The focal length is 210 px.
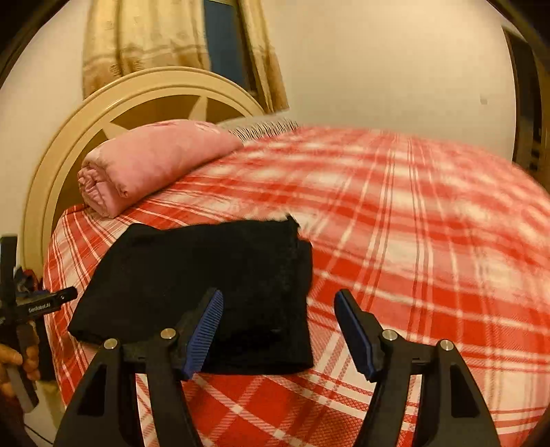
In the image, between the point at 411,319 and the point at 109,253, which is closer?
the point at 411,319

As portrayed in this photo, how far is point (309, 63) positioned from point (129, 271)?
1.894 m

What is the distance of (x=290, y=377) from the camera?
0.141 metres

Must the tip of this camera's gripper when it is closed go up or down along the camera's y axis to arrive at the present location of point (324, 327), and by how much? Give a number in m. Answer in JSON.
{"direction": "down", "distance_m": 0.046}

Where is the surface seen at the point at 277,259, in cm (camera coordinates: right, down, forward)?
(0.0, 2.1, 18.8)

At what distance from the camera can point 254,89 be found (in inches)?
54.55

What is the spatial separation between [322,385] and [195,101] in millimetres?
1322

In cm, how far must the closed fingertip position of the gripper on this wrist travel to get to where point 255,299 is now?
3.4

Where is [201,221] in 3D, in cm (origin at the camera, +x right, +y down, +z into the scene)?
(-13.4, -2.6, 35.9)

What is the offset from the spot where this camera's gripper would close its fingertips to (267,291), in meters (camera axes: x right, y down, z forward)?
(-0.009, 0.006, 0.030)

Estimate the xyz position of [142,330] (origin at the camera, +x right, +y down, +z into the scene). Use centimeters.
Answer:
(-11.7, 8.2, 14.3)

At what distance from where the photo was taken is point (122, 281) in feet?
0.633

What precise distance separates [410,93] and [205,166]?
1.746m

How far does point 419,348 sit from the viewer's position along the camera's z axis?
63mm

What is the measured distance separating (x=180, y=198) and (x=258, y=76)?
1435mm

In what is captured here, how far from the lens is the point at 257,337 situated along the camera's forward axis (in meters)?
0.140

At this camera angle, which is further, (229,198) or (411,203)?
(229,198)

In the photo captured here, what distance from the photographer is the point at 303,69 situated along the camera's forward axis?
1351mm

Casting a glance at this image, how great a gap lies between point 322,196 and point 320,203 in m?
0.026

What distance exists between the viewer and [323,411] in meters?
0.115

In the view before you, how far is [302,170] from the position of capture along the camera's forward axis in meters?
0.506

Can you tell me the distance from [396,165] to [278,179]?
0.335 metres

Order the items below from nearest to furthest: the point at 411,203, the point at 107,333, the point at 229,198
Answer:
1. the point at 107,333
2. the point at 411,203
3. the point at 229,198

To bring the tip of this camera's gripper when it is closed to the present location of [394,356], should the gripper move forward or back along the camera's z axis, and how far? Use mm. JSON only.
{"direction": "back", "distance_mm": 71}

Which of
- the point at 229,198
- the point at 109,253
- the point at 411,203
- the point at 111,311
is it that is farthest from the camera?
the point at 229,198

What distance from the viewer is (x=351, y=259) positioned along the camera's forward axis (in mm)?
245

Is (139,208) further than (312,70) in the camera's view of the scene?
No
